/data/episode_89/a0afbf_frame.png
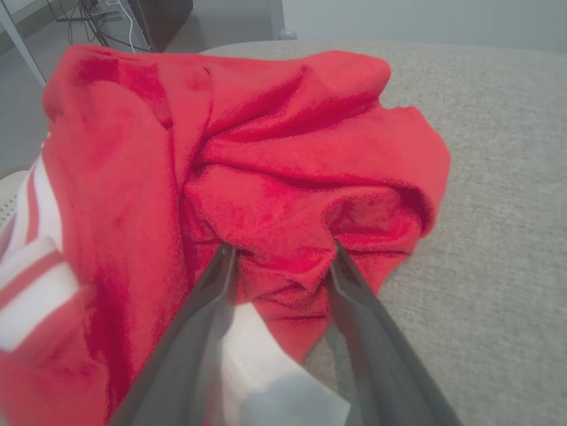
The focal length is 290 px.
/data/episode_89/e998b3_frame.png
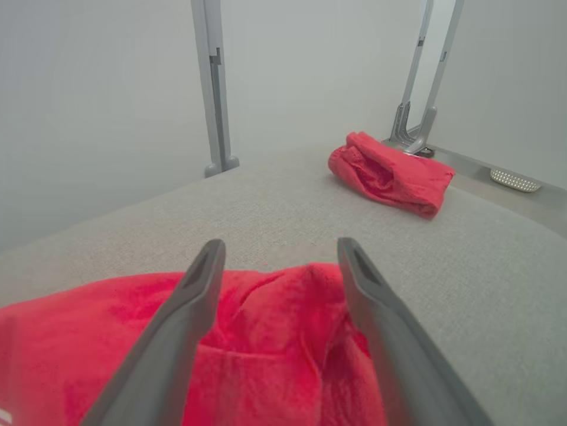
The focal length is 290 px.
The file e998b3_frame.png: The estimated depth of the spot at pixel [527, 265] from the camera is 12 inches.
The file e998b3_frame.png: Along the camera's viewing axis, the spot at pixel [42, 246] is 12 inches out.
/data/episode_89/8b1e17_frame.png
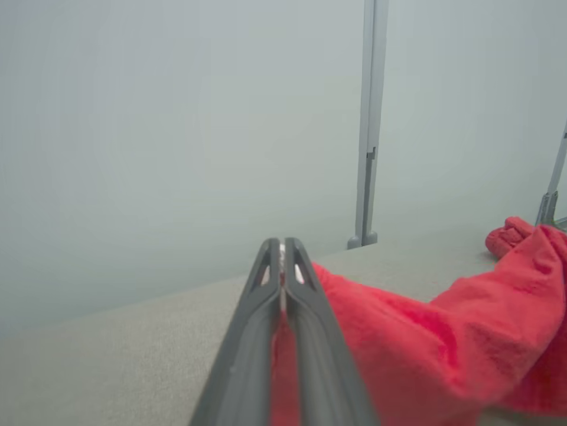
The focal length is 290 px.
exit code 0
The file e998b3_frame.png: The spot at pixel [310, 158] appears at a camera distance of 20 inches.
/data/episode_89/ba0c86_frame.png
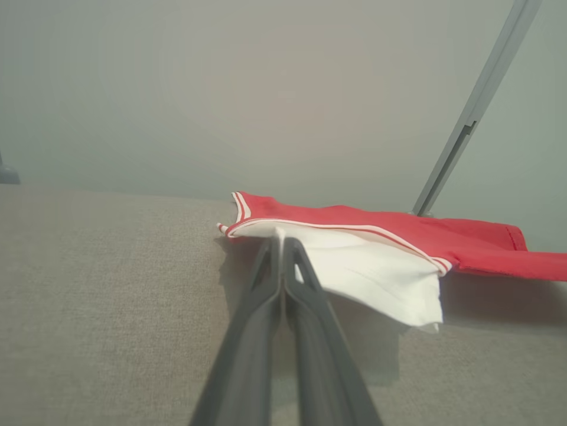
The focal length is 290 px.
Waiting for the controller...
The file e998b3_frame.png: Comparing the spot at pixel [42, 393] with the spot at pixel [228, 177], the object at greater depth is the spot at pixel [228, 177].
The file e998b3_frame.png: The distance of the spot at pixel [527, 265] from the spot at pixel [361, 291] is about 13 inches.
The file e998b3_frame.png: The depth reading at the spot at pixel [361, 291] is 3 inches.
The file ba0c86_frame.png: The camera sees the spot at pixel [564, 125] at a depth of 30 inches.
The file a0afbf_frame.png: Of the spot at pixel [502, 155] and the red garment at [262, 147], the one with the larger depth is the spot at pixel [502, 155].
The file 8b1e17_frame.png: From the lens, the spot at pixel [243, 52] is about 24 inches away.
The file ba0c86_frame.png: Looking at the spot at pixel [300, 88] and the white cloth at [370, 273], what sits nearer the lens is the white cloth at [370, 273].
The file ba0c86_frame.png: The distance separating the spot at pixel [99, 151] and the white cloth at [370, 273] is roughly 24 inches.
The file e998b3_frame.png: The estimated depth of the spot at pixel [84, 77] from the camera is 20 inches.
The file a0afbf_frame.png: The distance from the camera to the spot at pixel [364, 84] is 5 inches.
